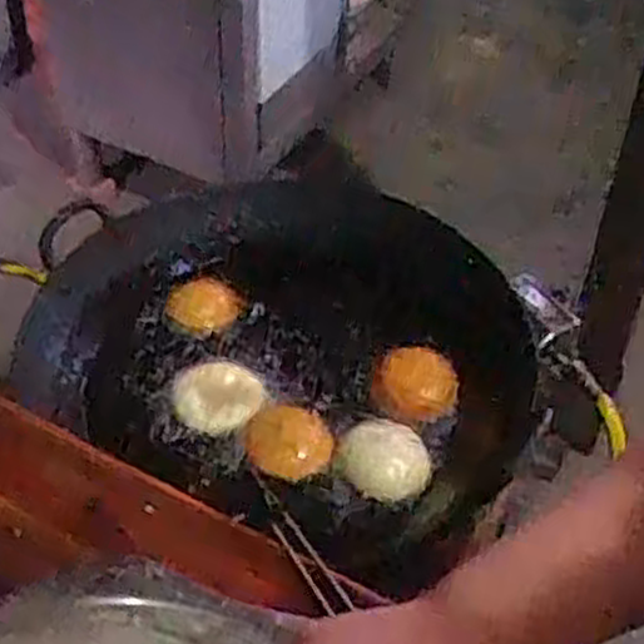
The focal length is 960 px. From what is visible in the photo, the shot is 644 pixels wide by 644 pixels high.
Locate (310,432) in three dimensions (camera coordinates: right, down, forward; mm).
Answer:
(-11, 100, 873)

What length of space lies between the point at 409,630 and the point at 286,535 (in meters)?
0.314

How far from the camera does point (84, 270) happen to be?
956mm

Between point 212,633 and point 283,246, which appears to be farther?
point 283,246

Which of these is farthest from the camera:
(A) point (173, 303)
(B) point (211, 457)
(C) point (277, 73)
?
(C) point (277, 73)

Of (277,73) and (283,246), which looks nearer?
(283,246)

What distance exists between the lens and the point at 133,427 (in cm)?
87.5

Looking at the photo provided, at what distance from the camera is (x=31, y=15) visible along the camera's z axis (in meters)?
1.950

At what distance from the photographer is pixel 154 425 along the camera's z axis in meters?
0.877

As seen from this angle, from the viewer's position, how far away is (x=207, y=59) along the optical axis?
1745mm

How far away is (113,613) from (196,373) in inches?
15.97

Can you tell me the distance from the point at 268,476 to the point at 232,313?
0.621 ft

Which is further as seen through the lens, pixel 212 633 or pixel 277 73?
pixel 277 73

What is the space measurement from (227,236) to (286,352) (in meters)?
0.176

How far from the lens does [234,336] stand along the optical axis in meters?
0.947

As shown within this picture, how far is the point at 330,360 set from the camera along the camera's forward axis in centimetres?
92.5

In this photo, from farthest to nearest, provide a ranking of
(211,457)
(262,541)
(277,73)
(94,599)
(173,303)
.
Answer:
1. (277,73)
2. (173,303)
3. (211,457)
4. (262,541)
5. (94,599)

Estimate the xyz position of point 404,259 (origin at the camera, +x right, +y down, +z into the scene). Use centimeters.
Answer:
(8.7, -6.6, 103.4)

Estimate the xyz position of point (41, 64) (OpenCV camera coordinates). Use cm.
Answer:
(-61.7, -56.8, 208.4)

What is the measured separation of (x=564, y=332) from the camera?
43.34 inches

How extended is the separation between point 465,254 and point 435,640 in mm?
698

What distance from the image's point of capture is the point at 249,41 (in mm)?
1660

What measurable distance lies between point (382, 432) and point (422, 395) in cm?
6.5
